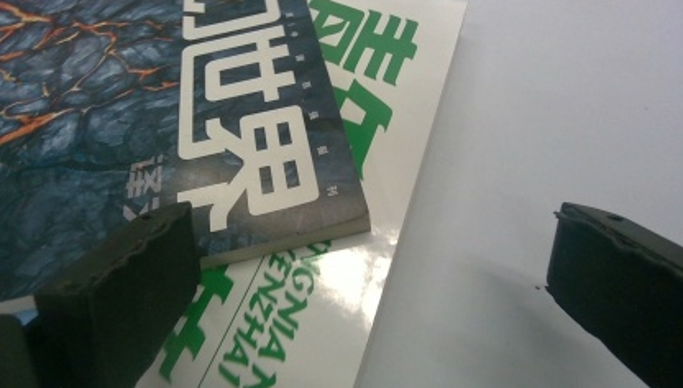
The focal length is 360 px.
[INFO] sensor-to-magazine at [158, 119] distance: 10.7 centimetres
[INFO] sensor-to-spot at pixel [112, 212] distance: 9.2 centimetres
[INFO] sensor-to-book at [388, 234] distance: 10.1 centimetres
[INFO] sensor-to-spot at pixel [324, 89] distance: 11.3 centimetres
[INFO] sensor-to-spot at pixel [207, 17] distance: 14.1 centimetres
